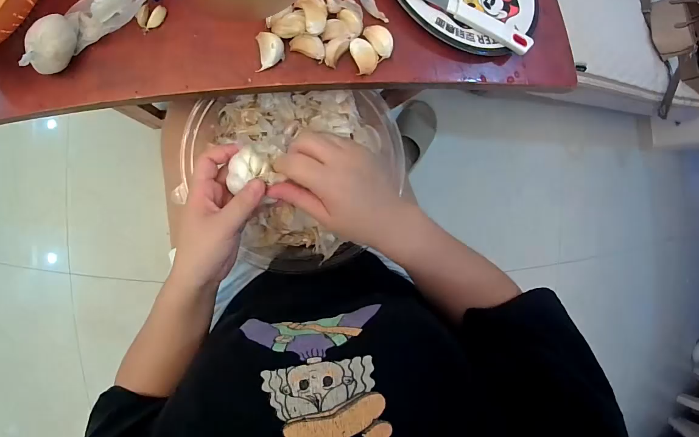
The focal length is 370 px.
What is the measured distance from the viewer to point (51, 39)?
0.230 meters

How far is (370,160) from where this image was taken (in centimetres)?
32.0

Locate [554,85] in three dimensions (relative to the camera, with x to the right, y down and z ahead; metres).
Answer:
(0.254, -0.145, 0.379)

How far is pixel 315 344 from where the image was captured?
0.278m

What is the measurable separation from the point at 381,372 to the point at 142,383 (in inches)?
9.48

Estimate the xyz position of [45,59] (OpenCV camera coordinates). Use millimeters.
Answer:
(-276, -144, 236)

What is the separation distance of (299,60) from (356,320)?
0.235 m

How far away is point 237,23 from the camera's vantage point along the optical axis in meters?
0.305

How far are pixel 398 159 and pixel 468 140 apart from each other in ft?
2.377

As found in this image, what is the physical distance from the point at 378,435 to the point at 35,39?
42.7 cm

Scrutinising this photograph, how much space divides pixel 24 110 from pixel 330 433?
41.2cm

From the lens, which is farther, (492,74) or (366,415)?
(492,74)

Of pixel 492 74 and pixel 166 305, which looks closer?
pixel 166 305

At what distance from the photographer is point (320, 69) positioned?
1.063 feet

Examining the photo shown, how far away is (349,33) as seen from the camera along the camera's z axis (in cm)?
31.6

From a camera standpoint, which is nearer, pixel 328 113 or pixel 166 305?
pixel 166 305

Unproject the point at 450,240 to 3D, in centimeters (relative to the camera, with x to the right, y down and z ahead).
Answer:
(9.9, 2.3, 35.7)

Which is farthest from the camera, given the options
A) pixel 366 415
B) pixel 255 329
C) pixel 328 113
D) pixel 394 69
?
pixel 328 113

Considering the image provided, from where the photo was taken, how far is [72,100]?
0.277 metres

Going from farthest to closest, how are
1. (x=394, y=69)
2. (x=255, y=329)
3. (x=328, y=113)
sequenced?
1. (x=328, y=113)
2. (x=394, y=69)
3. (x=255, y=329)

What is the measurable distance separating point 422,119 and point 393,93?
0.198 meters

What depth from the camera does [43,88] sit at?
267 mm

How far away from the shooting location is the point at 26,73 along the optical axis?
26.1cm
